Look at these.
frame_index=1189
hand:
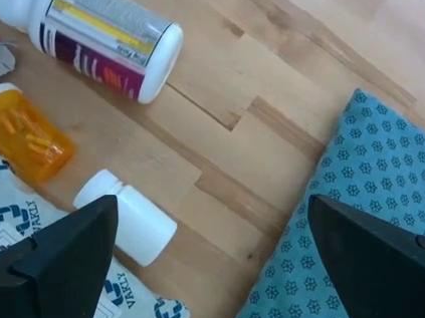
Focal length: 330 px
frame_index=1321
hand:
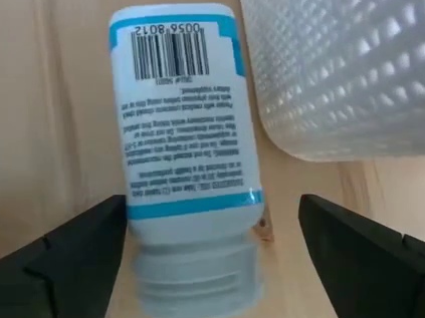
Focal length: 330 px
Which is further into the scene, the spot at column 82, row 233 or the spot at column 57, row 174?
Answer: The spot at column 57, row 174.
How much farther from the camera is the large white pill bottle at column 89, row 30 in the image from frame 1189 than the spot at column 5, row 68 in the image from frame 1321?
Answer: 9.2 centimeters.
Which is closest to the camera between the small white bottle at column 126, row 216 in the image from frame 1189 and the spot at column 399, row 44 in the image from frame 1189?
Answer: The small white bottle at column 126, row 216 in the image from frame 1189.
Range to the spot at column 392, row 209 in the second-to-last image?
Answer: Approximately 26.0 centimeters.
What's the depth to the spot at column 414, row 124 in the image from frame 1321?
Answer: Approximately 6.6 centimeters.
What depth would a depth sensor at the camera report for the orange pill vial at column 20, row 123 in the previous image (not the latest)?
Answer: Approximately 22.8 centimeters.
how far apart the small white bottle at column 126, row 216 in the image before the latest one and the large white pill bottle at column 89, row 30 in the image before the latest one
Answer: Approximately 13.0 centimeters.
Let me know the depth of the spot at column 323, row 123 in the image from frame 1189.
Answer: Approximately 30.9 centimeters.
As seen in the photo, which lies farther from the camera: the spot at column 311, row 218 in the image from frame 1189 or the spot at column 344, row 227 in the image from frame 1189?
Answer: The spot at column 311, row 218 in the image from frame 1189.
